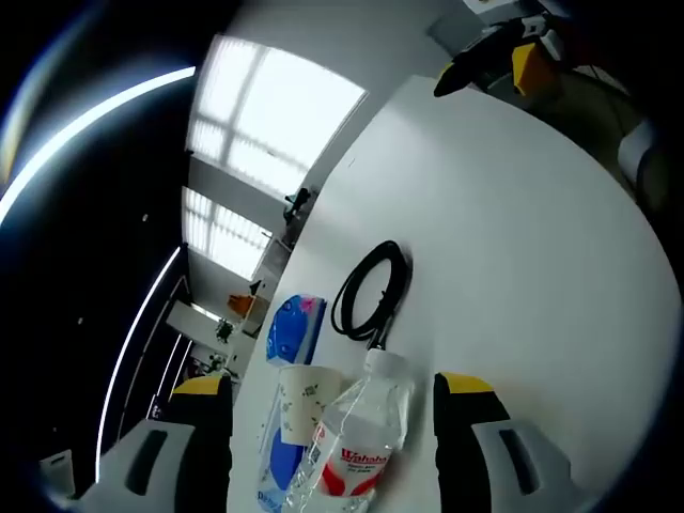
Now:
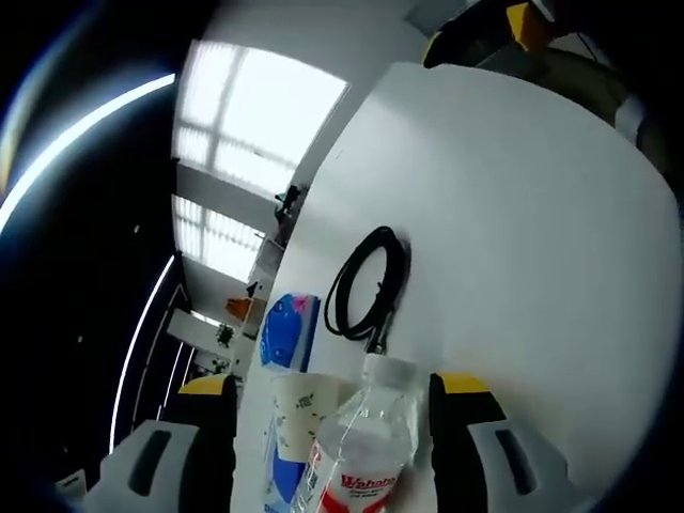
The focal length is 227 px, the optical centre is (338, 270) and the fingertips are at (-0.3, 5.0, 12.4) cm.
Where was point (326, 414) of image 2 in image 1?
[328, 403]
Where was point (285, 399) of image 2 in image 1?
[293, 387]
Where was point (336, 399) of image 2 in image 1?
[337, 390]
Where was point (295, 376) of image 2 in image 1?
[302, 368]
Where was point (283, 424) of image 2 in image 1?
[289, 410]
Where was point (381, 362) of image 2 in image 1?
[380, 356]
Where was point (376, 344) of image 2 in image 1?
[377, 344]
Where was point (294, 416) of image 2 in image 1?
[299, 403]
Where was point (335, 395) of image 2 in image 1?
[336, 387]
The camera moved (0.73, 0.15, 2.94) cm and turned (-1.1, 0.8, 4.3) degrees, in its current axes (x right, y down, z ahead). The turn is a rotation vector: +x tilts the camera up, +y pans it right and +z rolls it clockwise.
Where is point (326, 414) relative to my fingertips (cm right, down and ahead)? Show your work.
Match in image 1: (328, 403)
Lens distortion: too large to triangulate
Depth ≈ 17.5 cm
Right of the camera ≈ -1.1 cm
Down from the camera ≈ 12.9 cm
From the fingertips = (right, down, depth) - fingertips = (-1.1, 12.9, 17.5) - (-0.3, 5.0, 12.4) = (-0.8, 7.9, 5.1) cm
Between the fingers? no
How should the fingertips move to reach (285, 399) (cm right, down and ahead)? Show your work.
Match in image 1: (293, 387)
Lens distortion: too large to triangulate
Depth ≈ 18.1 cm
Right of the camera ≈ -4.8 cm
Down from the camera ≈ 11.8 cm
From the fingertips = (right, down, depth) - fingertips = (-4.8, 11.8, 18.1) - (-0.3, 5.0, 12.4) = (-4.5, 6.8, 5.7) cm
Between the fingers? no
